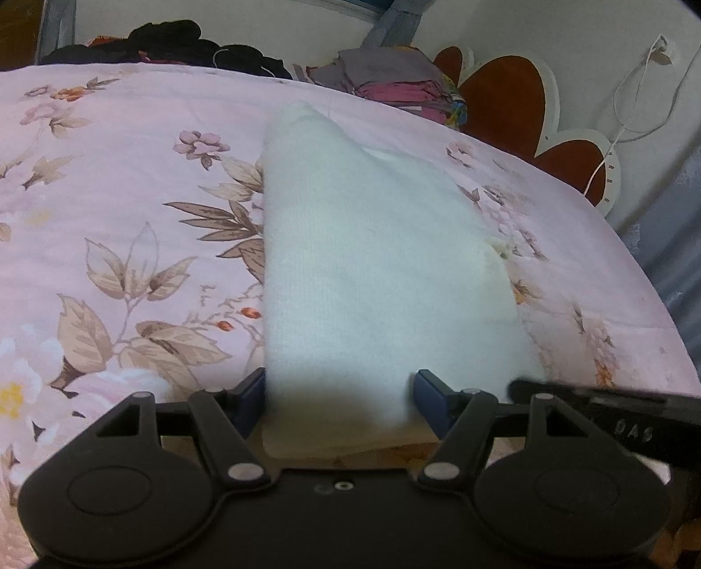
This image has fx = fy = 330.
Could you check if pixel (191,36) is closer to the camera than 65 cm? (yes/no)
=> no
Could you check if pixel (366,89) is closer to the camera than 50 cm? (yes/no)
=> no
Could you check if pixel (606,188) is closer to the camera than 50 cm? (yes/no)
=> no
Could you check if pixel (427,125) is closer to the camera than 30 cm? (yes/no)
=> no
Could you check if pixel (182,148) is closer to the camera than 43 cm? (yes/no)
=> yes
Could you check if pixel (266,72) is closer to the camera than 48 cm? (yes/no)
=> no
